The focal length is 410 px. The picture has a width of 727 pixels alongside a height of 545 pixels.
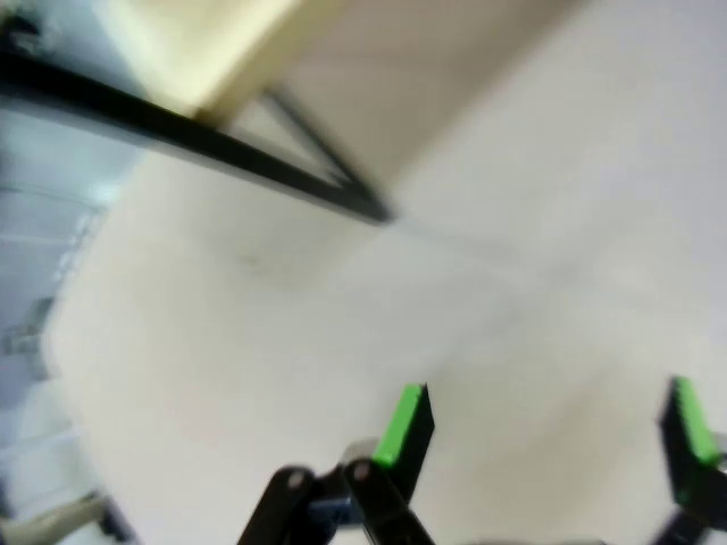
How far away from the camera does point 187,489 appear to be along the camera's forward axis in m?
0.215

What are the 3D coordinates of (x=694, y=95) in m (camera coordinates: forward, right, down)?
(0.238, 0.272, -0.167)

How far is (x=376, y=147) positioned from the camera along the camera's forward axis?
0.229 meters

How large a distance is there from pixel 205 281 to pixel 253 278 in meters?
0.030

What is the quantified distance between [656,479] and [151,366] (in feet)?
1.145

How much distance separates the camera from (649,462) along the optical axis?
0.225 meters

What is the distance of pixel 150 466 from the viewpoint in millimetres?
215

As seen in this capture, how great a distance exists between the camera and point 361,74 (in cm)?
23.4

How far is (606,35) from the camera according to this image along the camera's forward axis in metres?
0.239

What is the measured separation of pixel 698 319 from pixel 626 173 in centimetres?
11.8

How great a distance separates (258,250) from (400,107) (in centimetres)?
12.1

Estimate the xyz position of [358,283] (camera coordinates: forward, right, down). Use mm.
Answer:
(225, -7, -6)

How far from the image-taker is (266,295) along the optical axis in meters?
0.223

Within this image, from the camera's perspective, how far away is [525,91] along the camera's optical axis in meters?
0.234

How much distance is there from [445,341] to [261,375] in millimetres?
104

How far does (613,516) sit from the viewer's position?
22.3cm

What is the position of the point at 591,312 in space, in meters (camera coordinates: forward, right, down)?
(0.227, 0.135, 0.012)

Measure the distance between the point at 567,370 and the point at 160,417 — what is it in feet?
0.809
